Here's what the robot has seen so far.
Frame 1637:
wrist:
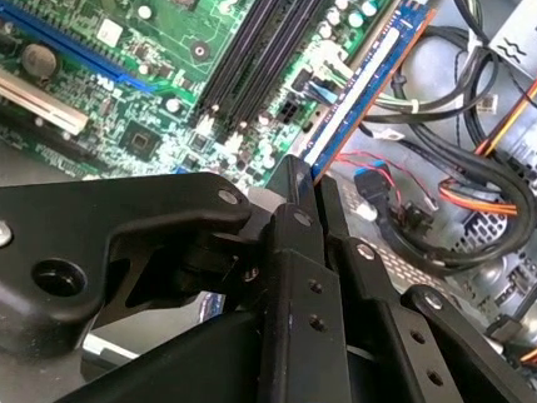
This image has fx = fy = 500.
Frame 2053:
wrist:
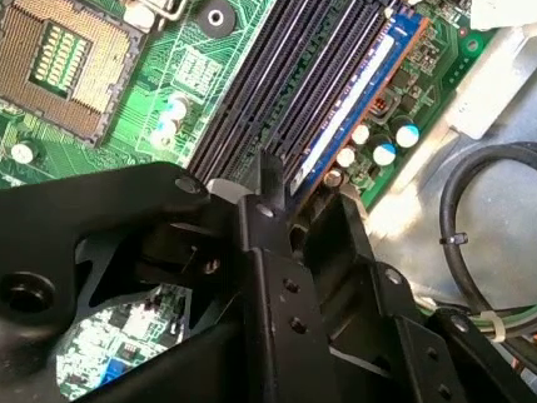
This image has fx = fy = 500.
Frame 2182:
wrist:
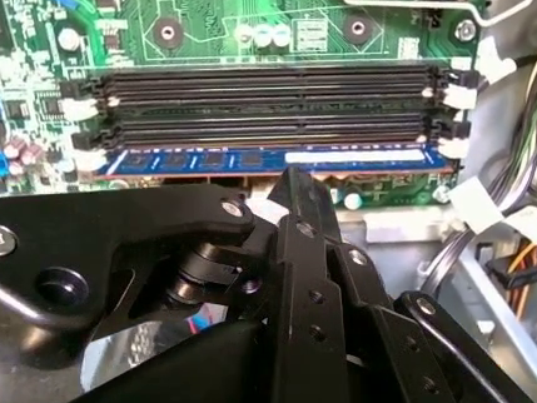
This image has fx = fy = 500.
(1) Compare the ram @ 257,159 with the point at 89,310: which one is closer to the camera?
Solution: the point at 89,310
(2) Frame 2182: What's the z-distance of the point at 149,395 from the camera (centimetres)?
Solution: 6.6cm
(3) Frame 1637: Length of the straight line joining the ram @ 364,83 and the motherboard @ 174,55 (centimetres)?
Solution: 18.4cm
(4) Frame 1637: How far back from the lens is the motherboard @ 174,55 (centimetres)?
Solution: 30.7cm
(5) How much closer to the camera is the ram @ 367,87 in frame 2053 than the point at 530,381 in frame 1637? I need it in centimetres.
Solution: 10.5cm
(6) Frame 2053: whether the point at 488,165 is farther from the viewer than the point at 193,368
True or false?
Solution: true
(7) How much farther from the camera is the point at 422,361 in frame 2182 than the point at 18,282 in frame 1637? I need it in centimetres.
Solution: 2.2cm
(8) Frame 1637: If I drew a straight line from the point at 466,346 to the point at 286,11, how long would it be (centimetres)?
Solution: 23.9cm
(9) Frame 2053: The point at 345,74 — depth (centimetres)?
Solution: 16.0cm
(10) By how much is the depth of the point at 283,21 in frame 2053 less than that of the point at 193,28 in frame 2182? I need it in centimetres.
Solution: 4.3cm
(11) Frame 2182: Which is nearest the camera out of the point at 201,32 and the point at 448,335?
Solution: the point at 448,335
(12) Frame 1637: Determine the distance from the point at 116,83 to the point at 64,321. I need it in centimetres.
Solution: 27.2cm
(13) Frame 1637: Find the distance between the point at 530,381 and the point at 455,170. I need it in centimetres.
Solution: 14.7cm
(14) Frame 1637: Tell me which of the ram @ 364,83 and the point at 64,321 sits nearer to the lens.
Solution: the point at 64,321
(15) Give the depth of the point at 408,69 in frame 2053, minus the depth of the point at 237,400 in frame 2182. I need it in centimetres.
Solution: 9.3cm
